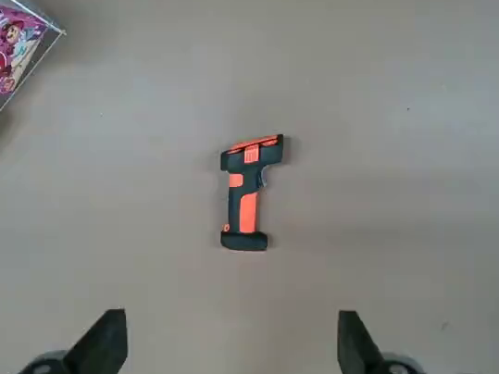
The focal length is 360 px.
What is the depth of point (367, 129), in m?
0.593
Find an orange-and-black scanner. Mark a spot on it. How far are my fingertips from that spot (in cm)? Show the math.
Where the fingertips would meet: pixel (234, 316), depth ≈ 15.6 cm
Orange-and-black scanner: pixel (244, 161), depth ≈ 56.0 cm
Forward = object depth − fingertip depth = 56.0 − 15.6 = 40.4 cm
Right of the fingertips ≈ -0.5 cm
Down from the fingertips ≈ -11.0 cm
Straight-line distance = √(forward² + right² + down²) = √(40.4² + (-0.5)² + (-11.0)²) = 41.9 cm
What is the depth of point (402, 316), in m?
0.643
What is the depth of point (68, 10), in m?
0.571
